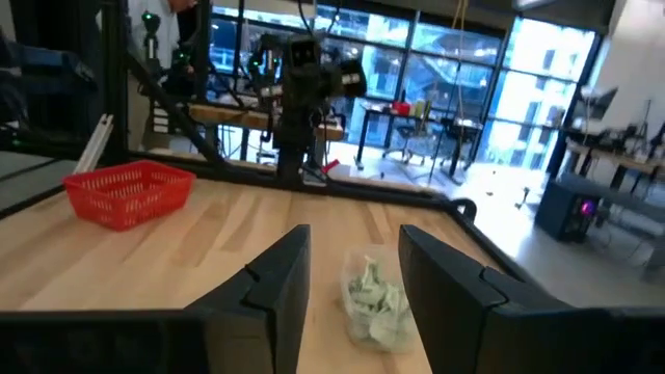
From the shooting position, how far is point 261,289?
6.5cm

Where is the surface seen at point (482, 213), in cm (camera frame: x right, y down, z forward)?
(159.8, 28.9, 354.1)

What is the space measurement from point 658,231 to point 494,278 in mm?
3891

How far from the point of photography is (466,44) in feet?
13.809

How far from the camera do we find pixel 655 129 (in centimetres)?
327.8

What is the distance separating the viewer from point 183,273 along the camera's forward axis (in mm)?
397

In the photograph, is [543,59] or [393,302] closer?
[393,302]

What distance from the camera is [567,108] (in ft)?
13.561

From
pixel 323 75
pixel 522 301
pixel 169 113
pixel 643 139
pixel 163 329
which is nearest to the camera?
pixel 163 329

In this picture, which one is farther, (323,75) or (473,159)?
(473,159)

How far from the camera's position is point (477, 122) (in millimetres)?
4434

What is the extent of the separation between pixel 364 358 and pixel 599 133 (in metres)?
4.135

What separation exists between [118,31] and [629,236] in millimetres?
4037

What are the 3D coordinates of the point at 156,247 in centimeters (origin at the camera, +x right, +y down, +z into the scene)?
(-22.6, 8.1, 44.0)

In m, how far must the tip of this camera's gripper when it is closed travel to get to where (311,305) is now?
0.298

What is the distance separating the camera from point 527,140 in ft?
14.418

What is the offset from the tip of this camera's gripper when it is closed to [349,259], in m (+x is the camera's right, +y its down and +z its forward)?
(0.015, 0.077, 0.334)

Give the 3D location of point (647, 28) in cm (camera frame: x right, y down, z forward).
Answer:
(334.7, -165.4, 354.4)

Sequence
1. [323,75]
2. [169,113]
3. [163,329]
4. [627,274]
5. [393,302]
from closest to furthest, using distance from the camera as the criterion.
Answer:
1. [163,329]
2. [393,302]
3. [323,75]
4. [169,113]
5. [627,274]

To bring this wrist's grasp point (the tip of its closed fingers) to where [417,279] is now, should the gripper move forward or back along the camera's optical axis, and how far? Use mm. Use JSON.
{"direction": "back", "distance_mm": 19}

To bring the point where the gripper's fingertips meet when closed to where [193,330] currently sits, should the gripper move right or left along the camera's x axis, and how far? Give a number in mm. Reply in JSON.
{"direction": "left", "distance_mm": 25}

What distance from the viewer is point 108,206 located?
451 millimetres

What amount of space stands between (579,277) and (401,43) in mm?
3203

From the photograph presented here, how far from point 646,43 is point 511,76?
126.3cm

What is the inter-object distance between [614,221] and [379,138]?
2628mm

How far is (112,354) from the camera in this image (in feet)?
0.120
